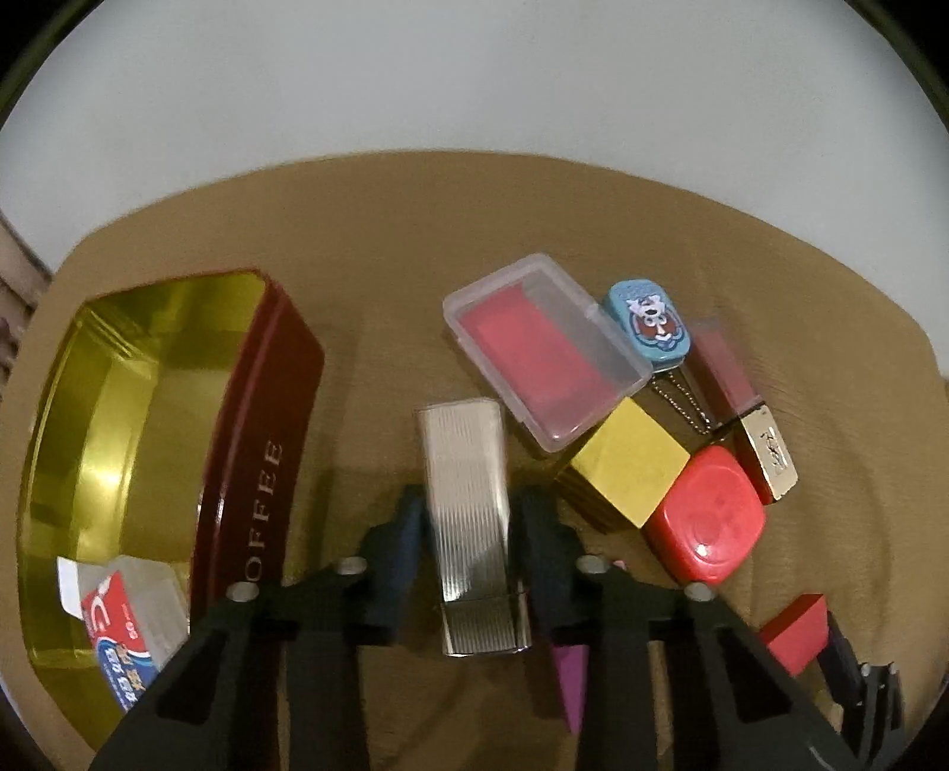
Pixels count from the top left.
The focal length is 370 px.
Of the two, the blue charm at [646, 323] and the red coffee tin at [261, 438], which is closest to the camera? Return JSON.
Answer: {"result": "red coffee tin"}
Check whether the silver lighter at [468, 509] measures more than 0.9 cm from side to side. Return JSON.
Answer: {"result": true}
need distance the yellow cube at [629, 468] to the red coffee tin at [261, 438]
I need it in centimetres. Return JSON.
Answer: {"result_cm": 11.3}
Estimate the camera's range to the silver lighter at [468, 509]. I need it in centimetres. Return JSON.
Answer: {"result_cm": 10.5}
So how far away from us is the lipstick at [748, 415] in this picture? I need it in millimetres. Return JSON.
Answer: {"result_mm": 120}
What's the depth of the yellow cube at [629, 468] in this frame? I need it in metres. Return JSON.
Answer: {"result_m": 0.101}
